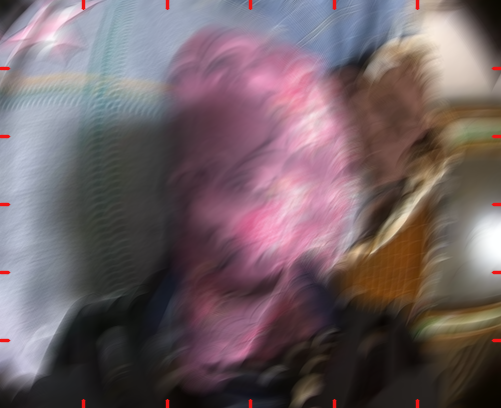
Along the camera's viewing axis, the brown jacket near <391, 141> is 0.414m out.
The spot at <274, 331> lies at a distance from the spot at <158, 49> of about 0.258m.
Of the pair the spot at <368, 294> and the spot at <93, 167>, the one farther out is the spot at <368, 294>.
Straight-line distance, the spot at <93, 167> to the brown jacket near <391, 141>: 0.629m.
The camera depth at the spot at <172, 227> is 0.108m.
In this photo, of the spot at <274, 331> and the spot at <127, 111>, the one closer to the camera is the spot at <127, 111>.
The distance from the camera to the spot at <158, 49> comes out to 0.087m.
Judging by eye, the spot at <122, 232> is 0.086m from the camera.
